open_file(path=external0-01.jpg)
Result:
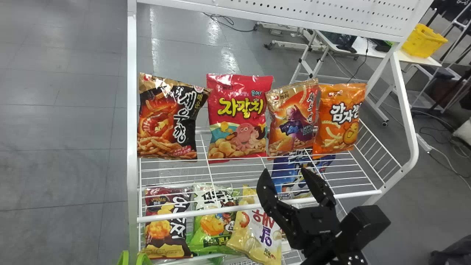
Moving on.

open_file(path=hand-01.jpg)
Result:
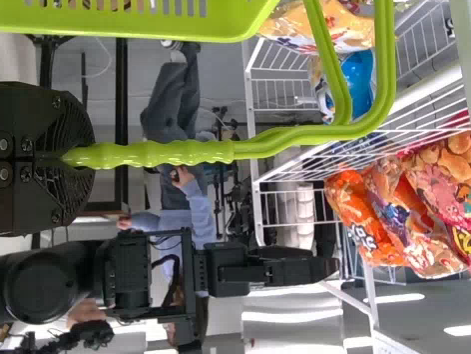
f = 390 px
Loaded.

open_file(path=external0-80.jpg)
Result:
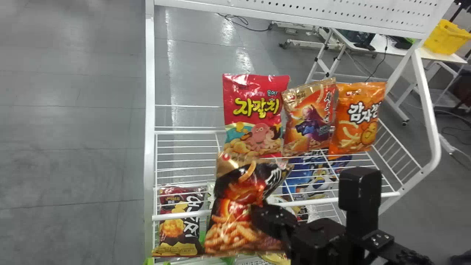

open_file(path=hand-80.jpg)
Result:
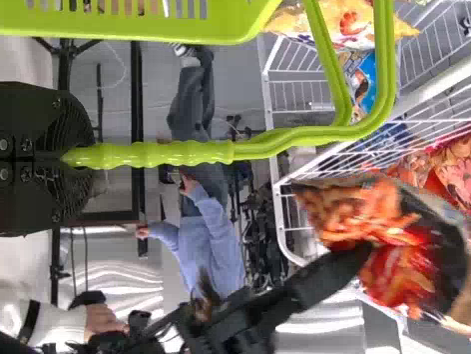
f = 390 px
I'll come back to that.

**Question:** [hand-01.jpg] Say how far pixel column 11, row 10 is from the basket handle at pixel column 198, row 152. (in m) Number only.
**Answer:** 0.209

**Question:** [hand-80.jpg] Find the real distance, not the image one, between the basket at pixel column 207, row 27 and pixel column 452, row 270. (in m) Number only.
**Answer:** 0.281

